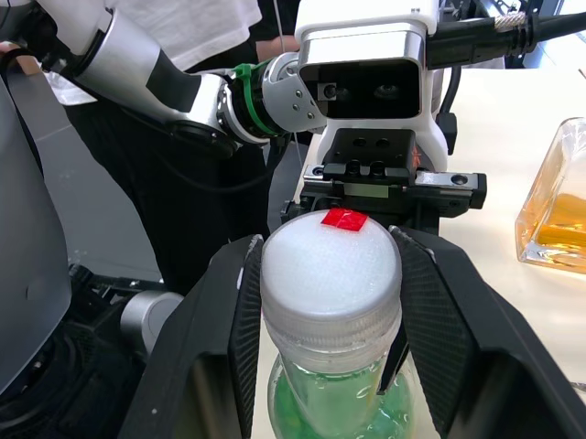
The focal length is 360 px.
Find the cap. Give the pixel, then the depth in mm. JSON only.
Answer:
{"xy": [331, 272], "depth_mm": 88}

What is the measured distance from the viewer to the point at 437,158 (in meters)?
0.164

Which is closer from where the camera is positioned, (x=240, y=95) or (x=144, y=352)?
(x=240, y=95)

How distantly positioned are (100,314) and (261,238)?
0.377m

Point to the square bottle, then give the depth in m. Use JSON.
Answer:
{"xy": [554, 206], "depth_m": 0.275}

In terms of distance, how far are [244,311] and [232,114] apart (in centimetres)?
24.5

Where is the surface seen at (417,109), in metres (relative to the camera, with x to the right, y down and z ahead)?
(0.044, -0.038, 0.128)

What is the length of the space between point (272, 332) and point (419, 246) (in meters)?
0.043

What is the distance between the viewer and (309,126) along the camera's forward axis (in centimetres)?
27.7

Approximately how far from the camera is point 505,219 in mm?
350

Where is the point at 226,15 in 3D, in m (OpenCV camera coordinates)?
(-0.100, -0.306, 0.539)

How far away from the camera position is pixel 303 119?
27.0 cm

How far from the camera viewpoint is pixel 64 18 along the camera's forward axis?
0.236m

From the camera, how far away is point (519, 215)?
0.328 meters

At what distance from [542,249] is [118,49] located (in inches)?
14.76

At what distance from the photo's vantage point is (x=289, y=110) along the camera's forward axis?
26.6 cm

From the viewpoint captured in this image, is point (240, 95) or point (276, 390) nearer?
point (276, 390)

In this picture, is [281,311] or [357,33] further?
[357,33]

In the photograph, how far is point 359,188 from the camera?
148 millimetres
